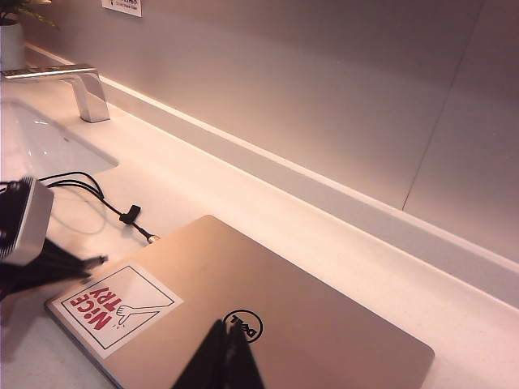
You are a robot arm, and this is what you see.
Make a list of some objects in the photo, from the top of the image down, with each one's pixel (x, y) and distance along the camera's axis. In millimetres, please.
- white plant pot: [12, 55]; 964 mm
- chrome faucet: [91, 101]; 769 mm
- white sink: [32, 143]; 688 mm
- white paper sign: [109, 312]; 358 mm
- silver Dell laptop: [142, 321]; 355 mm

